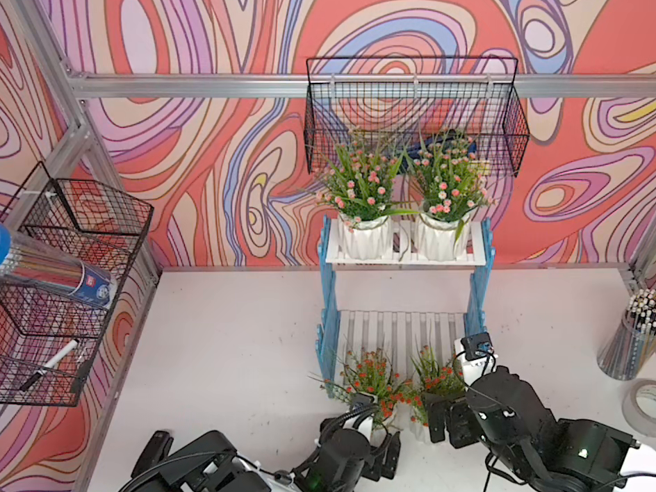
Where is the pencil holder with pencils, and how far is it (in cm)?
(649, 316), 90.2 cm
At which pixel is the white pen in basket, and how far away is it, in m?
(37, 375), 0.723 m
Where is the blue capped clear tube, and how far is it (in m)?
(40, 265), 0.690 m
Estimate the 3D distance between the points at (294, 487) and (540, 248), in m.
0.859
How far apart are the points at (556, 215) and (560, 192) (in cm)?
5.8
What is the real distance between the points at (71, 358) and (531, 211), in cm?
95.0
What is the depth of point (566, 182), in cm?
109.6
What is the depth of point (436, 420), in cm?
66.6
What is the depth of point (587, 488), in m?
0.506
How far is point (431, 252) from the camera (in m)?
0.844
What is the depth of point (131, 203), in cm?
86.5
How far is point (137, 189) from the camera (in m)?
1.079
